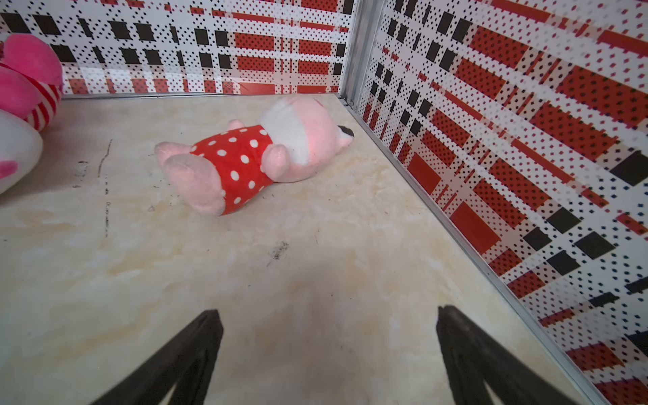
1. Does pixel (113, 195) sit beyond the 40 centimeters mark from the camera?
no
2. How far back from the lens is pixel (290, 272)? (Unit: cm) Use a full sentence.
The scene depth at pixel (290, 272) is 22.5 centimeters.
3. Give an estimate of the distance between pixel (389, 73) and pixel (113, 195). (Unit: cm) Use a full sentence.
The direct distance between pixel (389, 73) and pixel (113, 195) works out to 42.8 centimeters.
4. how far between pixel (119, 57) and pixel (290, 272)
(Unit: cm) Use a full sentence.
distance from pixel (119, 57) to pixel (290, 272) is roughly 41.7 centimeters
